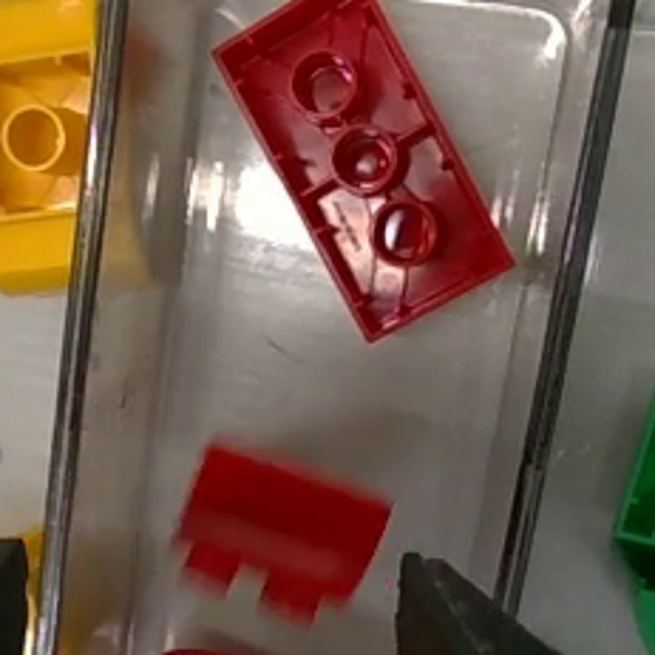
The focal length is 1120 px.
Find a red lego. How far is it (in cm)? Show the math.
Pixel: (327, 89)
Edge pixels: (284, 6), (442, 301)
Apparent span = √((442 − 284)² + (301 − 6)²) = 335 px
Real span ≈ 6.3 cm
Depth = focal length × real span / apparent span = 1120 × 6.3 / 335 = 21.1 cm
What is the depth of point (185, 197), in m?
0.241
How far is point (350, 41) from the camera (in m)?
0.210
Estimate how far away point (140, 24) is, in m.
0.191
